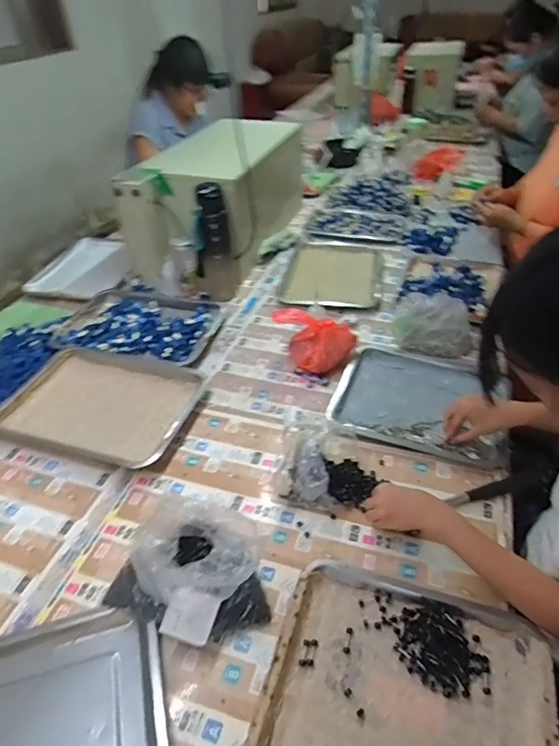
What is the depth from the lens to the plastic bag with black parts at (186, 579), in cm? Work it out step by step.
Opposite edges: (130, 547), (271, 614)
Physical size across the view ≈ 20.3 cm
Apparent size = √((271 − 130)² + (614 − 547)²) = 156 px
Focal length ≈ 480 px
Distance = focal length × physical size ÷ apparent size = 480 × 20.3 ÷ 156 = 62.5 cm
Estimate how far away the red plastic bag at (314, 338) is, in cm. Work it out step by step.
Opposite edges: (272, 313), (355, 348)
Physical size across the view ≈ 18.9 cm
Apparent size = √((355 − 272)² + (348 − 313)²) = 90 px
Distance = focal length × physical size ÷ apparent size = 480 × 18.9 ÷ 90 = 100.8 cm
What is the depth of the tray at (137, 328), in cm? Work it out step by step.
Opposite edges: (72, 315), (216, 335)
Physical size across the view ≈ 33.7 cm
Apparent size = √((216 − 72)² + (335 − 315)²) = 145 px
Distance = focal length × physical size ÷ apparent size = 480 × 33.7 ÷ 145 = 111.6 cm
